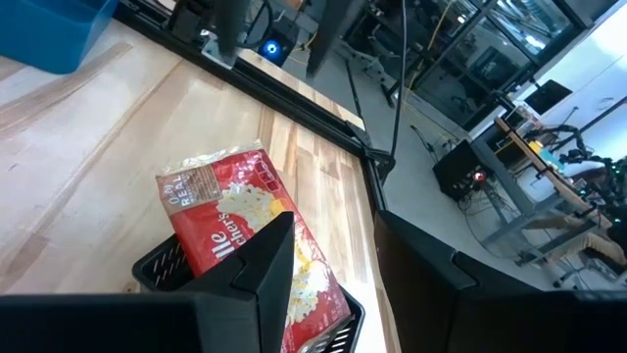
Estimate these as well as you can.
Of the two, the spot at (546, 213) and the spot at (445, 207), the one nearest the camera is the spot at (546, 213).
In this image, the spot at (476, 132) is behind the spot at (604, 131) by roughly 1.1m.
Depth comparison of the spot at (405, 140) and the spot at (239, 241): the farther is the spot at (405, 140).
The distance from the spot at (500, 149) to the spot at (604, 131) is 1.1m.
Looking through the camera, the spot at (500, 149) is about 3.4m away.
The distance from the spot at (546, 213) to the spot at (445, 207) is 0.8m.
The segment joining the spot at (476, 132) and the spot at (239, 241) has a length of 4.8m.
